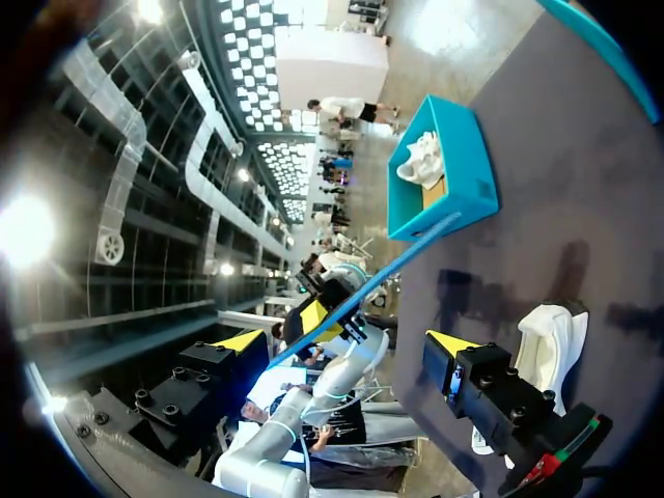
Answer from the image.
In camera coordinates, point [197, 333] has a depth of 4.7 m.
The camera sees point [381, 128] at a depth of 4.3 m.
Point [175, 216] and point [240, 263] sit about 3.0 m from each other.
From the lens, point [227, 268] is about 6.3 m away.
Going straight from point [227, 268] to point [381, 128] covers 6.0 m.
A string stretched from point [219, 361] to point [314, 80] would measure 5.8 m.
